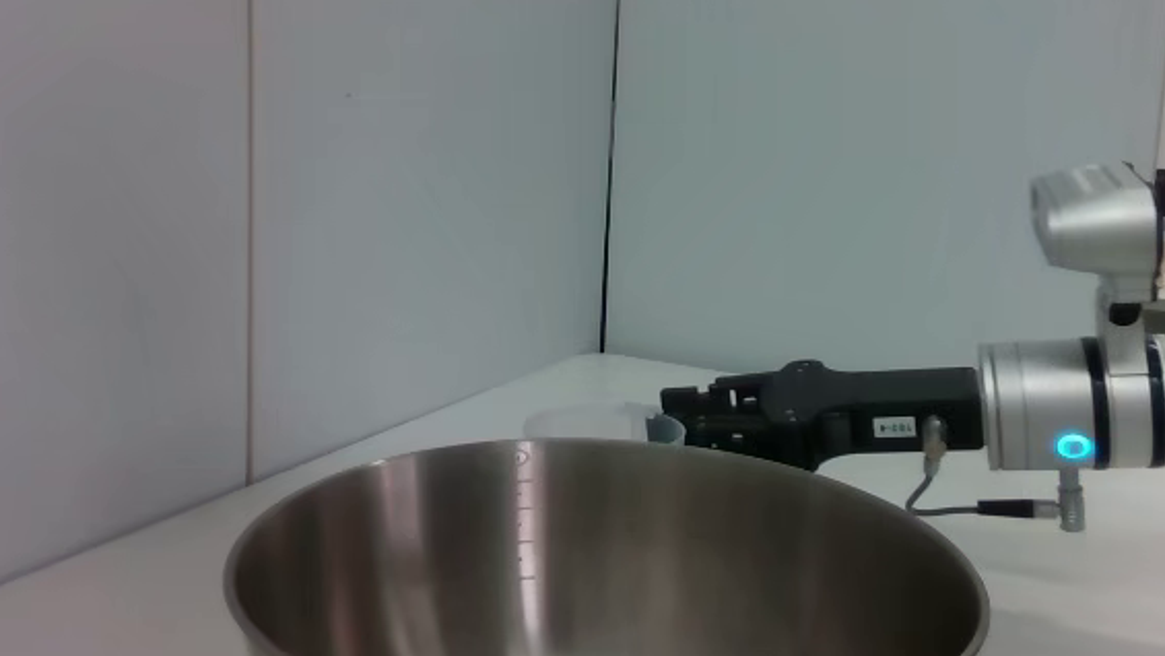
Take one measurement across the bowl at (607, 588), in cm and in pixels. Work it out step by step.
True span ~ 21.6 cm
Opposite edges: (225, 595), (986, 595)
Apparent span = 986 - 225 = 761 px
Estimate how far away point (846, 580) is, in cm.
44.3
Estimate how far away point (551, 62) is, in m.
0.935
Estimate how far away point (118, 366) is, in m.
0.583
